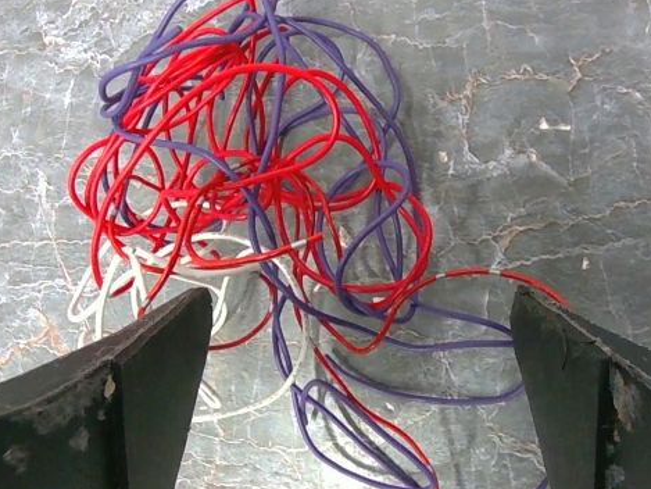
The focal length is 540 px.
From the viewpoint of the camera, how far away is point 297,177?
171 millimetres

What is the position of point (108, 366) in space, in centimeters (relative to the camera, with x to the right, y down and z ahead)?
(-3.7, 2.1, 9.7)

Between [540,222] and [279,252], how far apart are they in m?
0.077

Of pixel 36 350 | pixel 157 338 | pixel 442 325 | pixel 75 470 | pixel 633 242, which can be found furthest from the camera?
pixel 36 350

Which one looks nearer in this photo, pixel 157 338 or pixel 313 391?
pixel 157 338

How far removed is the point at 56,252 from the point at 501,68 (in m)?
0.193

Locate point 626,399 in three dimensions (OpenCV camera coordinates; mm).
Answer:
(48, 25, 83)

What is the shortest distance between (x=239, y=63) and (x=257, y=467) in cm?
13.9

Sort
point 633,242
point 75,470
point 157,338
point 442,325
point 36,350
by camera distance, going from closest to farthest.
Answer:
point 75,470 < point 157,338 < point 633,242 < point 442,325 < point 36,350

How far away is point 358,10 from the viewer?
18.2cm

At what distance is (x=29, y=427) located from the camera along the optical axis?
7.3cm

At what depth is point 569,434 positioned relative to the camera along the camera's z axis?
10.6 centimetres

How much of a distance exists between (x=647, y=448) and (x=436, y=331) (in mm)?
93

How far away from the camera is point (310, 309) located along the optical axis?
0.177m

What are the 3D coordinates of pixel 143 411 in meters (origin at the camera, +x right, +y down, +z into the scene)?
(-0.035, 0.032, 0.108)

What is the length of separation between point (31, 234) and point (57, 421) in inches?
7.47

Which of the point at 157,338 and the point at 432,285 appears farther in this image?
the point at 432,285

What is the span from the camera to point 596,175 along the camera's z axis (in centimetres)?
15.0

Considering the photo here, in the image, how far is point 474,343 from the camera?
0.164 meters

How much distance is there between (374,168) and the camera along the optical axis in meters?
0.168

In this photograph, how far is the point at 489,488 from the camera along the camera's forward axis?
0.528 feet

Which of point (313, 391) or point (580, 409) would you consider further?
point (313, 391)

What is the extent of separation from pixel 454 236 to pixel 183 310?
0.084 m
